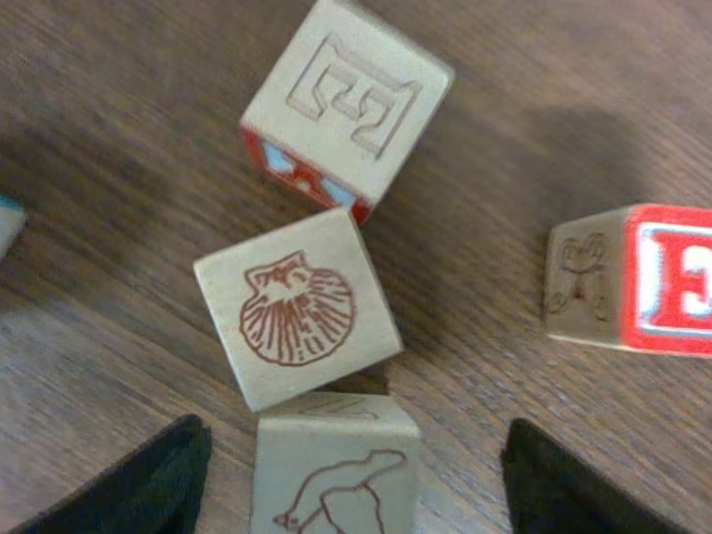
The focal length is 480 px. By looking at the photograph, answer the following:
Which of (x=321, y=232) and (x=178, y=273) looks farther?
(x=178, y=273)

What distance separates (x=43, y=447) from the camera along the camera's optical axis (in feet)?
0.363

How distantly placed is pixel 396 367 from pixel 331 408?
0.028 m

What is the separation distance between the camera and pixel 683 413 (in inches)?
5.18

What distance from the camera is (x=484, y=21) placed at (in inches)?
5.16

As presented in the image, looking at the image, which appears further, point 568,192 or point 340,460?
point 568,192

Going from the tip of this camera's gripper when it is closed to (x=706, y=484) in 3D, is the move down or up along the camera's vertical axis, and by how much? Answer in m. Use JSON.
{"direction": "down", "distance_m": 0.025}

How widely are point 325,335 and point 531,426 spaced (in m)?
0.041

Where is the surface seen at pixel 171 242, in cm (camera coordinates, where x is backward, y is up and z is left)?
(-11.7, 0.6, 4.5)

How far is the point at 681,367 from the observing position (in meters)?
0.132

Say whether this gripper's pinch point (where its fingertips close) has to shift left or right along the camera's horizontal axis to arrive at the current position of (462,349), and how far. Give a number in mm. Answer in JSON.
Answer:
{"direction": "right", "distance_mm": 28}

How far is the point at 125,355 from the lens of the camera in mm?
114

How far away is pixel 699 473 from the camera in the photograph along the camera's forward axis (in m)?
0.131

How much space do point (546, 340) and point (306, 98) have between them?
0.087 meters

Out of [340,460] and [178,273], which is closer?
[340,460]

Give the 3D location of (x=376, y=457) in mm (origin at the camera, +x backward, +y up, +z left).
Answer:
(-89, -35, -4)

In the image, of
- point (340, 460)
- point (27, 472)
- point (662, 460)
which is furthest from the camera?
point (662, 460)

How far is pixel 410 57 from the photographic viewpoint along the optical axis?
95 millimetres

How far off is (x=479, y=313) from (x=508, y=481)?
4.4cm

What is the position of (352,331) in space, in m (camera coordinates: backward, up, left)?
(-0.090, -0.012, 0.001)

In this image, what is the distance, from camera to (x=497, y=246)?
128mm

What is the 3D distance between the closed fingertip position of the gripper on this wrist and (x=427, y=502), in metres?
0.041

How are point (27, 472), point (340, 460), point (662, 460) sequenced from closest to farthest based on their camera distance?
1. point (340, 460)
2. point (27, 472)
3. point (662, 460)

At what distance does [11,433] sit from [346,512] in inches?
3.21

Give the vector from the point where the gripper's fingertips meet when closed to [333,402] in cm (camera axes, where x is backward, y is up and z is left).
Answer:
(-1.1, 0.5, 0.4)

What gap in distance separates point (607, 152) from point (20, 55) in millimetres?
154

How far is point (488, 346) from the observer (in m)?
0.126
